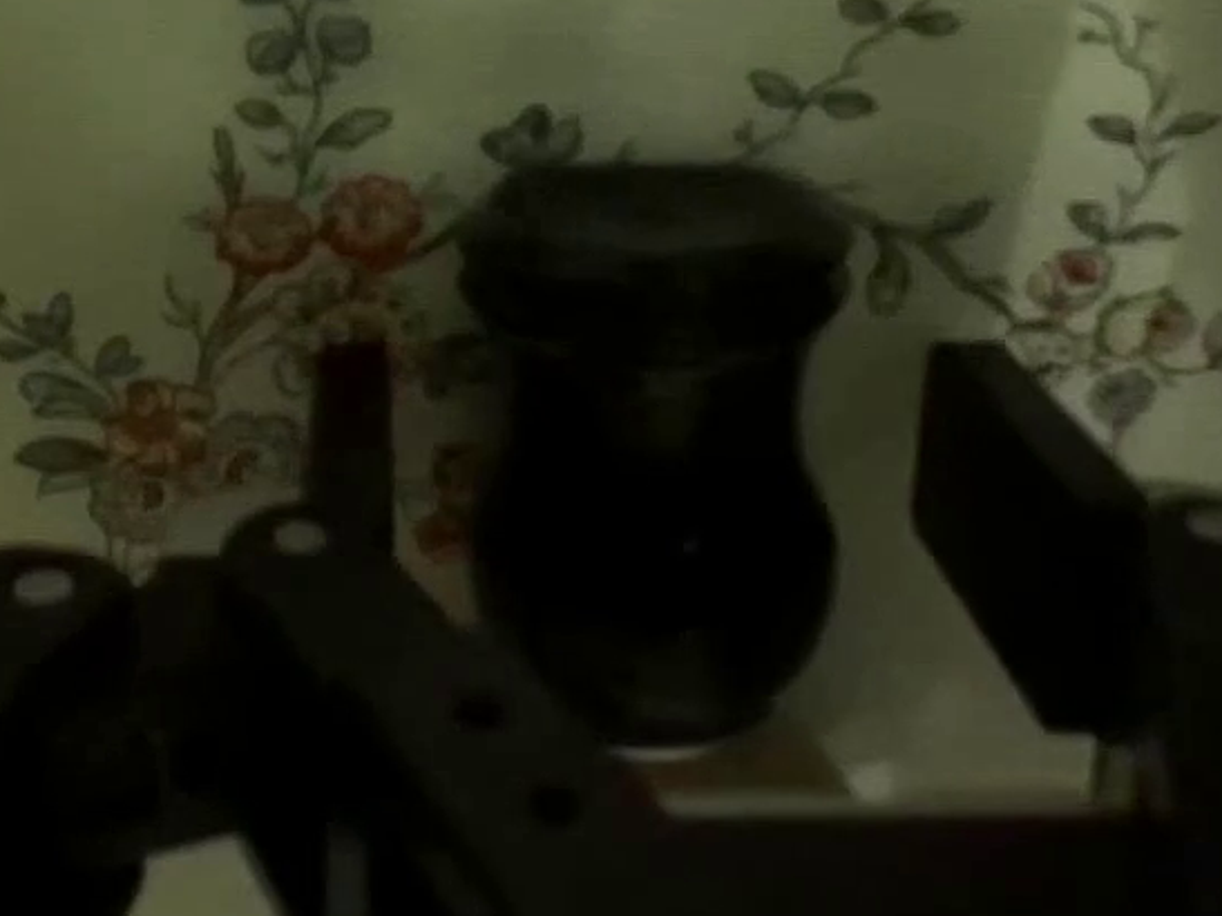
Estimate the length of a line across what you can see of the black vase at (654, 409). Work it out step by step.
Physical span ≈ 5.9 cm
Edges: (654, 164), (654, 747)
Span in pixels = 747 - 164 = 583 px
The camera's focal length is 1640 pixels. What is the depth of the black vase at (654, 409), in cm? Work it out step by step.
Depth = focal length * physical span / span in pixels = 1640 * 5.9 / 583 = 16.6 cm
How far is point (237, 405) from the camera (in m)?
0.170
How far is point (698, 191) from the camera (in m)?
0.159
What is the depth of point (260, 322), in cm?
16.7
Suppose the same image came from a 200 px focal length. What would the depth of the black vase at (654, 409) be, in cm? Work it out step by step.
Depth = focal length * physical span / span in pixels = 200 * 5.9 / 583 = 2.0 cm
